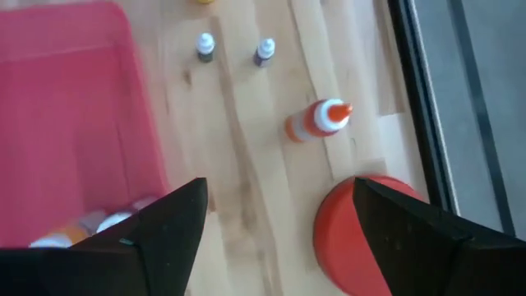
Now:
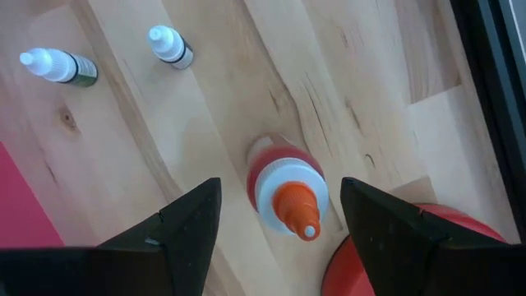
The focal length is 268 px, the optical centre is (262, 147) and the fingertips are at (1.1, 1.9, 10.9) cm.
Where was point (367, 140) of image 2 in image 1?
[354, 130]
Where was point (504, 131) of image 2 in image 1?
[425, 142]
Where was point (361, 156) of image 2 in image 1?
[348, 138]
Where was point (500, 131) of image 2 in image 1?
[423, 142]
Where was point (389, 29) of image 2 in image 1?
[371, 73]
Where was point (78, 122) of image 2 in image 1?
[193, 82]
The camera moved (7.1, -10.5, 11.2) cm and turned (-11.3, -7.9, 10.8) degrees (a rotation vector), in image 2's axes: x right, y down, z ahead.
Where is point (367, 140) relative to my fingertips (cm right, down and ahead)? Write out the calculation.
Same point in image 1: (354, 130)
Lens distortion: small
With the camera's turn undone = (354, 130) rotated by (11.3, 7.9, -10.8) degrees = (392, 50)
Shift in y = 50 - 140 = -90 px
Pixels from centre = 50 - 147 = -97 px
Depth = (focal length * move down - pixels from centre * move ahead) / shift = (268 * (-10.5) - (-97) * 11.2) / (-90) = (-2814 - (-1086.4)) / (-90) = -1727.6 / (-90) = 19.2 cm
Right of the camera = (x - centre x) * depth / focal length = (367 - 262) * 19.2 / 268 = 7.5 cm
Down from the camera = (y - centre y) * depth / focal length = (140 - 147) * 19.2 / 268 = -0.5 cm
From the fingertips = (right, down, depth) - fingertips = (7.5, -0.5, 19.2) - (1.1, 1.9, 10.9) = (6.4, -2.4, 8.3) cm
If I closed now, would that point be between the fingertips? no
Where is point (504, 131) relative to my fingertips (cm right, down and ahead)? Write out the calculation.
Same point in image 1: (425, 142)
Lens distortion: small
With the camera's turn undone = (425, 142) rotated by (11.3, 7.9, -10.8) degrees = (478, 46)
Shift in y = 46 - 131 = -85 px
Pixels from centre = 46 - 147 = -101 px
Depth = (focal length * move down - pixels from centre * move ahead) / shift = (268 * (-10.5) - (-101) * 11.2) / (-85) = (-2814 - (-1131.2)) / (-85) = -1682.8 / (-85) = 19.8 cm
Right of the camera ~ 18.2 cm
Down from the camera ~ -1.2 cm
From the fingertips = (right, down, depth) - fingertips = (18.2, -1.2, 19.8) - (1.1, 1.9, 10.9) = (17.1, -3.1, 8.9) cm
If I closed now, would that point be between the fingertips? no
